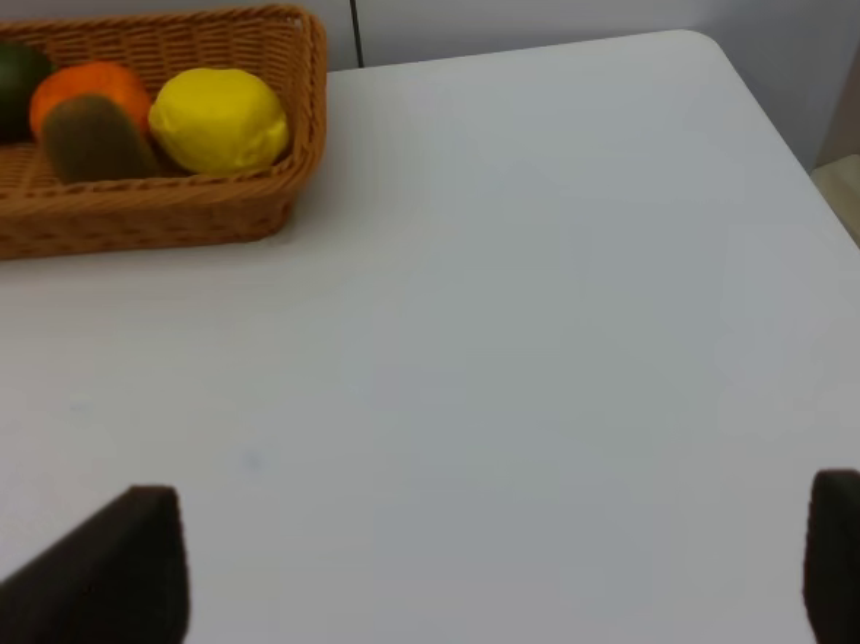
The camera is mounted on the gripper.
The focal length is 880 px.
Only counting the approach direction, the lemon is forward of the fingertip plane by 41.2 centimeters.
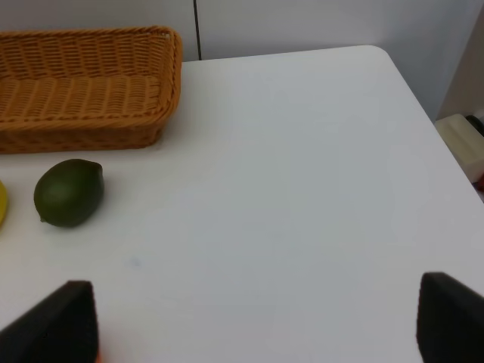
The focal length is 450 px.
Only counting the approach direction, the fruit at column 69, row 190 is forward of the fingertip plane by 31.0 centimeters.
